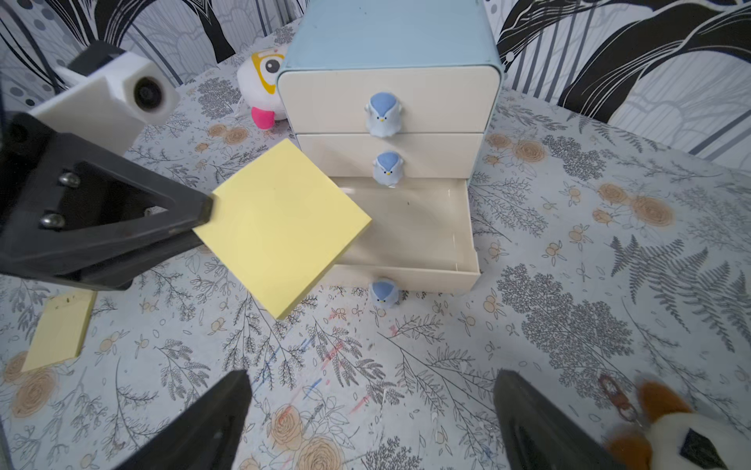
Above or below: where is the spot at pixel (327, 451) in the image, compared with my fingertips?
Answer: Below
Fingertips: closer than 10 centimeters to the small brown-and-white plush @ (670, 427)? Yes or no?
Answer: No
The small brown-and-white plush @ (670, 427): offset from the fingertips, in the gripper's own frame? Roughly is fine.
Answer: 21 centimeters right / 11 centimeters down / 5 centimeters forward
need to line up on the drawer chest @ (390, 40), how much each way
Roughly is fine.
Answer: 1 centimeter to the right, 12 centimeters up
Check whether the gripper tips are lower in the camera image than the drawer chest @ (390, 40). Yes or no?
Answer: Yes
